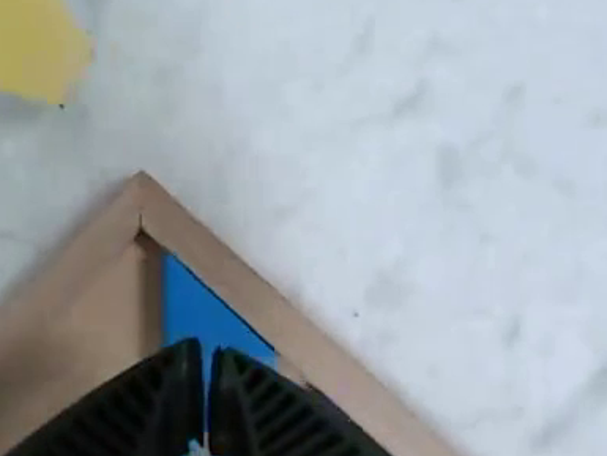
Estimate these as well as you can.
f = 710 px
camera to the square wooden tray @ 350,368 distance pls
Somewhere near 15.6 cm.
Can you tell me which is farther away, the spot at 95,396 or the spot at 580,163?
The spot at 580,163 is further.
What's the depth to the spot at 391,54?
That's 17.5 cm.
If I'm looking through this camera, how far away is the spot at 283,51?
Roughly 17.2 cm from the viewpoint.
How far does the camera sit from the spot at 256,245?
16.4 cm, roughly.
